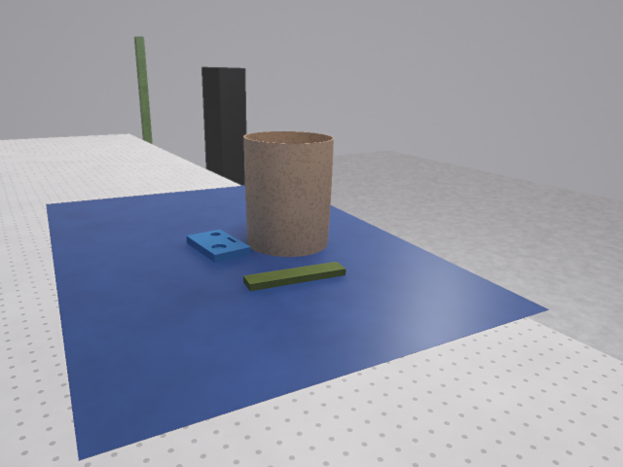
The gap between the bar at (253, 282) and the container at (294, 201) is 4.7 cm.
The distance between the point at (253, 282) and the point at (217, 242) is 12.2 cm.
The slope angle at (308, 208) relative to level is 89 degrees.
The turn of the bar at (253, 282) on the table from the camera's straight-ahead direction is 65 degrees.
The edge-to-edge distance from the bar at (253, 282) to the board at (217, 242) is 6.6 cm.
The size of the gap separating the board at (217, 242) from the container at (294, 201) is 1.0 cm.
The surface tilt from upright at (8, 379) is 90 degrees.
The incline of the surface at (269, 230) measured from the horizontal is 88 degrees.
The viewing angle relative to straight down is 71 degrees.
